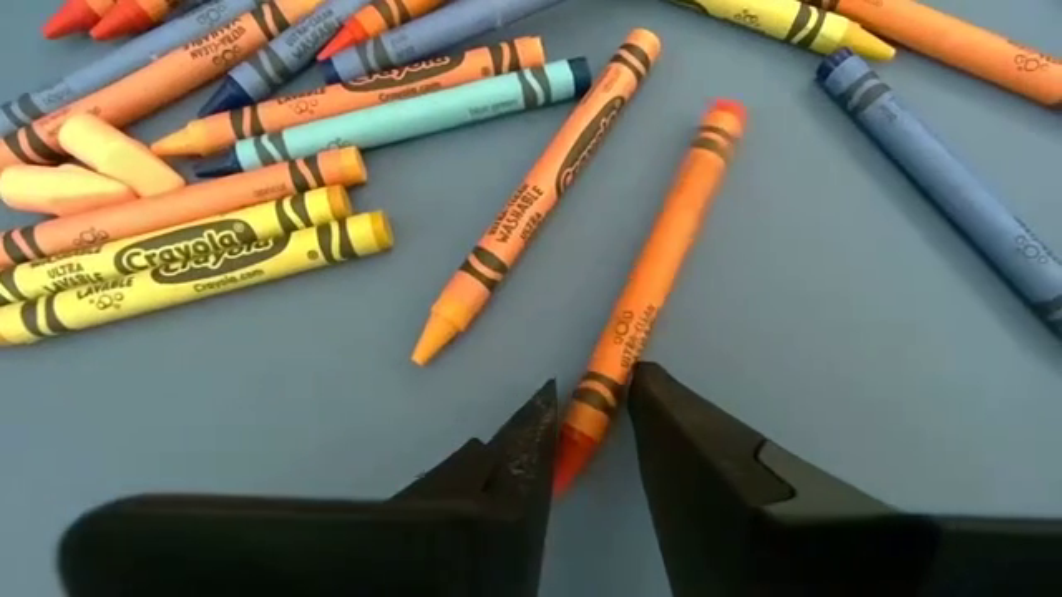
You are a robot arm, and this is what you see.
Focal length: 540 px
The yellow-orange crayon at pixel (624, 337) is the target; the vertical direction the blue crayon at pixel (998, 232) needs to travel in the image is down.
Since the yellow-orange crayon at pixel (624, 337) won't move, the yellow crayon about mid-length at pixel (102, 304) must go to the right in the image to meet it.
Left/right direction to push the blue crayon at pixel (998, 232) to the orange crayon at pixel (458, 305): left.
